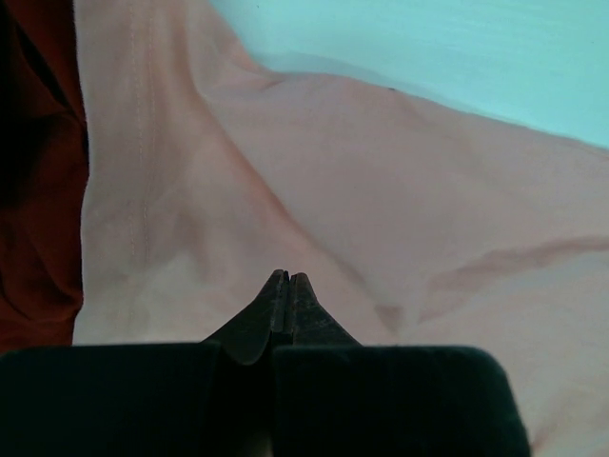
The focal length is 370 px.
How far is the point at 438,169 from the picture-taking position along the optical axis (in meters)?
0.18

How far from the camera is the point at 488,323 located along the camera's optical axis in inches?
8.30

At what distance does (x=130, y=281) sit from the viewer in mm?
176

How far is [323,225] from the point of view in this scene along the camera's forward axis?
0.18 metres

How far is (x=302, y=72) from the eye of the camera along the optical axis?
0.531ft

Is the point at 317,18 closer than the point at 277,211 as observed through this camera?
Yes

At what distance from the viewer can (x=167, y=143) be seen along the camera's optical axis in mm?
161

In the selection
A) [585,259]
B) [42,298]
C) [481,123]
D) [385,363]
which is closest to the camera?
[385,363]

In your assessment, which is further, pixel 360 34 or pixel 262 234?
pixel 262 234

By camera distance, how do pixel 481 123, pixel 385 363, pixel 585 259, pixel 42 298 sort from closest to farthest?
pixel 385 363, pixel 42 298, pixel 481 123, pixel 585 259

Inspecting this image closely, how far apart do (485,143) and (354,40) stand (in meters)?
0.08

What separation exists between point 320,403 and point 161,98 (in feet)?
0.49

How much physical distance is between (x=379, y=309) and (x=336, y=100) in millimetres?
110

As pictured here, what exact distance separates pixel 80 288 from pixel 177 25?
0.374 ft

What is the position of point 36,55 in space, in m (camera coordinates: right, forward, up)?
(-0.085, 0.115, 0.056)

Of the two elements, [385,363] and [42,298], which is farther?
[42,298]

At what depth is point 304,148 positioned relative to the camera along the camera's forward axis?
6.64 inches

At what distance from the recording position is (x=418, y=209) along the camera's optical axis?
7.32 inches

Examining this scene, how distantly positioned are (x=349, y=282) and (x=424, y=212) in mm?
52

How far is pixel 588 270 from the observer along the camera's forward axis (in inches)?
8.11

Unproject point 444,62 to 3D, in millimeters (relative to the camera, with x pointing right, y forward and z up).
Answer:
(62, 166, 77)

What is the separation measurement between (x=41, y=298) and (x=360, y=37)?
0.17 m

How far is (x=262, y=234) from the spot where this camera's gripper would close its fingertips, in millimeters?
41

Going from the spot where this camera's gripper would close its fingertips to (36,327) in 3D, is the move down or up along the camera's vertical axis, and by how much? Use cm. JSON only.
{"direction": "down", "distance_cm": 2.2}

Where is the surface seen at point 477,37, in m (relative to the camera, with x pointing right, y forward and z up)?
(0.076, 0.164, 0.087)

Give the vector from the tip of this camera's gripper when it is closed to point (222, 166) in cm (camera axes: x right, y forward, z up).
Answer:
(-3.3, 2.1, 4.7)

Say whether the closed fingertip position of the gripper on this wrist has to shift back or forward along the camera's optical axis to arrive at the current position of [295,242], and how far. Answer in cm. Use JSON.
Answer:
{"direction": "forward", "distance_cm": 3.6}
